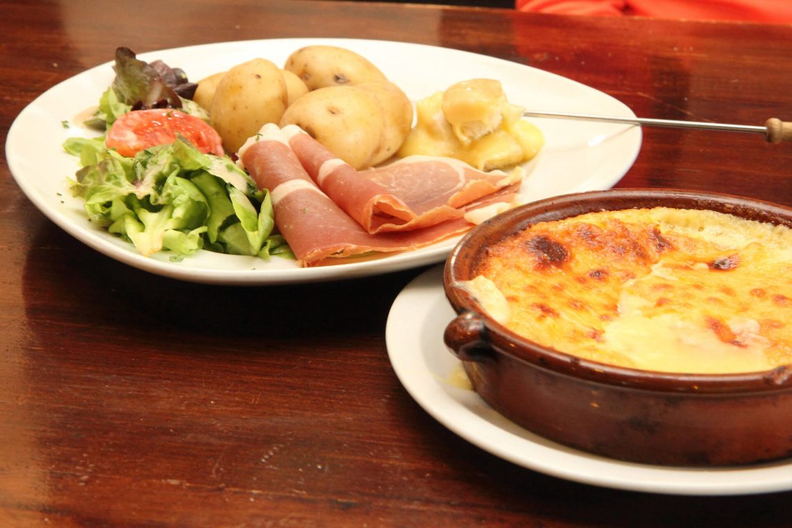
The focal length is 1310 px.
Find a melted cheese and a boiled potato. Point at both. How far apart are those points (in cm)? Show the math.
Melted cheese: pixel (474, 126), depth ≈ 65.4 cm
Boiled potato: pixel (340, 122), depth ≈ 62.5 cm
Gap in the image plane ≈ 6.5 cm
Depth gap = 65.4 - 62.5 = 2.9 cm
Total distance = √(gap in the image plane² + depth gap²) = √(6.5² + 2.9²) = 7.1 cm
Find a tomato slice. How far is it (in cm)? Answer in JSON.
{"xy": [160, 130], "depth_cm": 61.1}
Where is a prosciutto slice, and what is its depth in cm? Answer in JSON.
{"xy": [399, 187], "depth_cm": 59.5}
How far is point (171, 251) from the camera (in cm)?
53.7
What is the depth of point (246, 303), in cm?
54.1
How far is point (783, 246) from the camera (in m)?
0.490
